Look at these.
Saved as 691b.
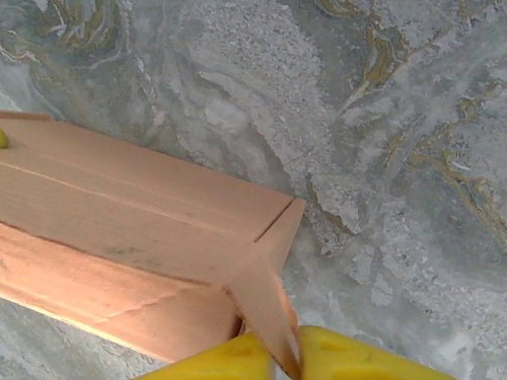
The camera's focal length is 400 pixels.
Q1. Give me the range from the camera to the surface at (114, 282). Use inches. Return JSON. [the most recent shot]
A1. {"answer_in": 3.9}

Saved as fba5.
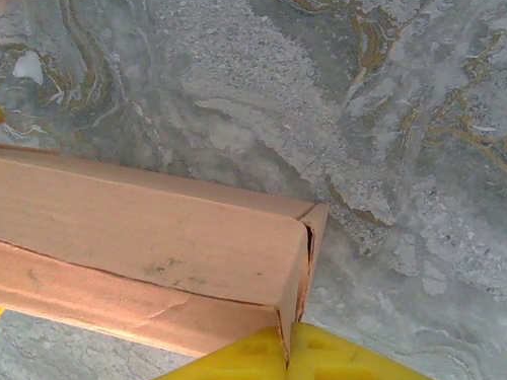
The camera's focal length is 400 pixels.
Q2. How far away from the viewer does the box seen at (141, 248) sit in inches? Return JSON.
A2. {"answer_in": 3.9}

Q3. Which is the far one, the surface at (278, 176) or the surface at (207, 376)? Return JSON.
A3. {"answer": "surface at (278, 176)"}

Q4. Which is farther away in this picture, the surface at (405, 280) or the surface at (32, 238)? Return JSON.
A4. {"answer": "surface at (405, 280)"}

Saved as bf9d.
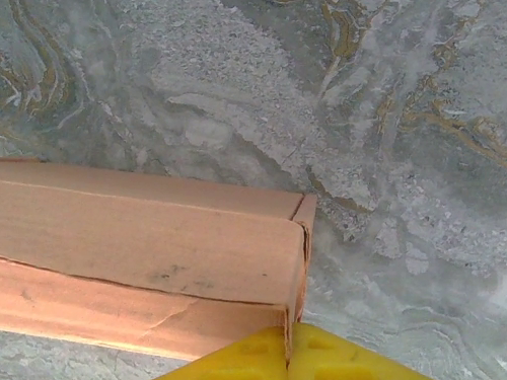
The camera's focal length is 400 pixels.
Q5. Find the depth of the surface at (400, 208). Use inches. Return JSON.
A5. {"answer_in": 7.6}

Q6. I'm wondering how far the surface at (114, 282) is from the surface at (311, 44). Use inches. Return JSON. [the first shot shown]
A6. {"answer_in": 6.3}

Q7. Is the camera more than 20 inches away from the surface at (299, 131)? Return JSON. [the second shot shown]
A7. {"answer": false}

